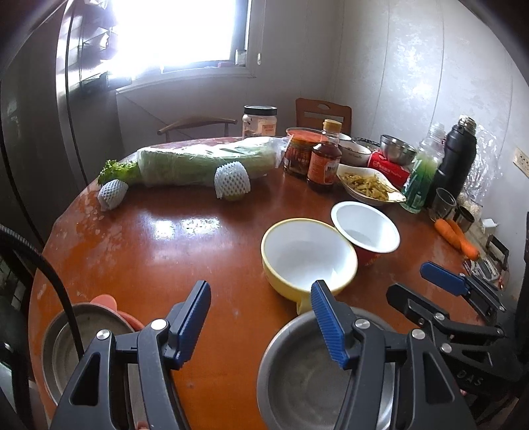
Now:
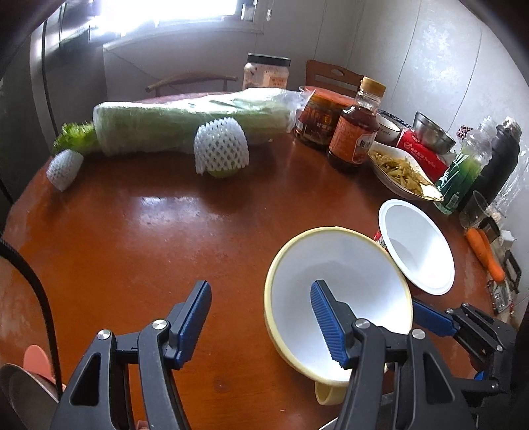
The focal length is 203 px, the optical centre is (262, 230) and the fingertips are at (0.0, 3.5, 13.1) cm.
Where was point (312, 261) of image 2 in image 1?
[288, 240]
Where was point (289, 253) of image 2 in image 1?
[270, 237]
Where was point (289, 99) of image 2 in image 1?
[275, 144]
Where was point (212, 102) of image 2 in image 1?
[222, 149]
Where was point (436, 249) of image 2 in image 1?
[385, 231]
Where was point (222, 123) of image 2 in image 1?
[232, 165]
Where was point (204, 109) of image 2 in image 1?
[218, 155]
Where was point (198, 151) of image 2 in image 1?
[217, 184]
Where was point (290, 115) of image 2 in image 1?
[276, 155]
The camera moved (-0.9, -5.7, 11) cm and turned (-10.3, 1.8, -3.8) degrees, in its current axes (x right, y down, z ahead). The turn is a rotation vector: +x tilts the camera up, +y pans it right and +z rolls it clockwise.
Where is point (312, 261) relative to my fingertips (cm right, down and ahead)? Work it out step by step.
Match in image 1: (288, 240)
Lens distortion: small
Corrected for the turn = (288, 240) rotated by (10.3, -1.8, 3.8) degrees = (282, 205)
Parallax in y = 205 − 261 = -56 px
Pixels from centre = 205 − 230 = -25 px
Depth = (focal length × move down − pixels from centre × move ahead) / parallax = (203 × (-5.7) − (-25) × 11) / (-56) = (-1157.1 − (-275)) / (-56) = -882.1 / (-56) = 15.8 cm
Right of the camera = (x − centre x) × depth / focal length = (312 − 262) × 15.8 / 203 = 3.9 cm
Down from the camera = (y − centre y) × depth / focal length = (261 − 230) × 15.8 / 203 = 2.4 cm
Offset = (right, down, depth) − fingertips = (3.9, 2.4, 15.8) − (0.0, 3.5, 13.1) = (3.9, -1.1, 2.7) cm
Would the fingertips close on that exact spot? no
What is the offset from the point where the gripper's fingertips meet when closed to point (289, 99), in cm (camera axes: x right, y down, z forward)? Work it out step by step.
Match in image 1: (275, 144)
Lens distortion: too large to triangulate
Depth by eye ≈ 24.0 cm
Right of the camera ≈ 3.8 cm
Down from the camera ≈ -18.5 cm
Offset = (right, down, depth) − fingertips = (3.8, -18.5, 24.0) − (0.0, 3.5, 13.1) = (3.8, -22.0, 10.9) cm
Would the fingertips close on that exact spot? no
